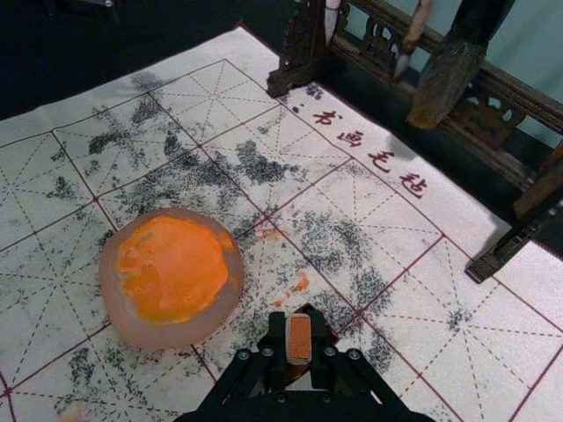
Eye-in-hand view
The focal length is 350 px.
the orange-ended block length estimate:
0.7 inches
